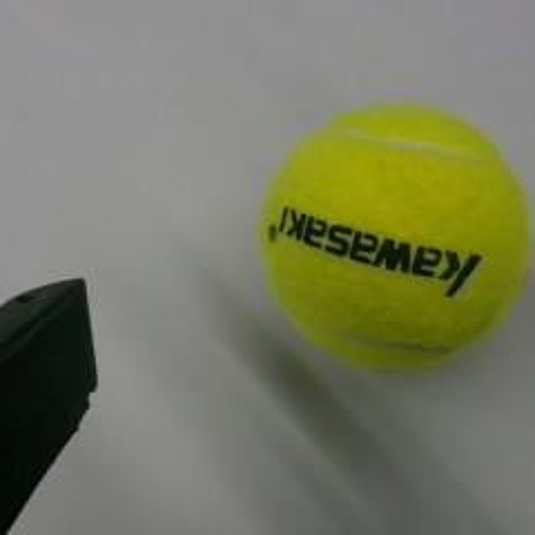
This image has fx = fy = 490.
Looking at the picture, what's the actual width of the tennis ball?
5.8 centimetres.
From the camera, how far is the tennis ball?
9.6 centimetres.
